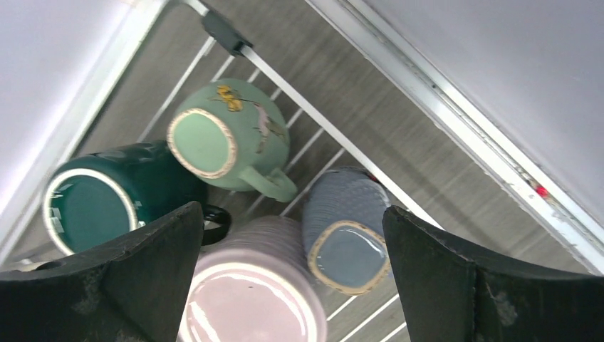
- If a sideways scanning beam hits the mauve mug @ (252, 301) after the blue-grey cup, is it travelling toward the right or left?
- Left
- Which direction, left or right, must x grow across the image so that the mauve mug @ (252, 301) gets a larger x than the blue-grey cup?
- Left
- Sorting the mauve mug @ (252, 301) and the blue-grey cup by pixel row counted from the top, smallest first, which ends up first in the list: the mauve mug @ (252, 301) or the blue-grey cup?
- The blue-grey cup
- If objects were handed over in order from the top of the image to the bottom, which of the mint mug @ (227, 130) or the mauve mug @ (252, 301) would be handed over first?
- The mint mug
